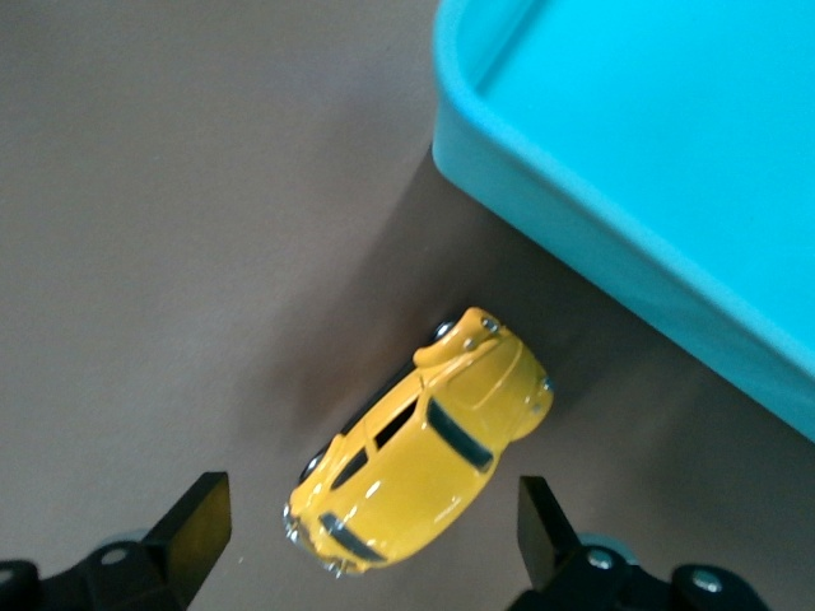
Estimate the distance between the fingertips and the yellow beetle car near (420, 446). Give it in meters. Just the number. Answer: 0.022
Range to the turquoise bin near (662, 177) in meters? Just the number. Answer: 0.184
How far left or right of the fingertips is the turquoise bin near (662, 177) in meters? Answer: 0.106 to the right
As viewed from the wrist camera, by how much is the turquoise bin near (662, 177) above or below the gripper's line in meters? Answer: 0.106 up
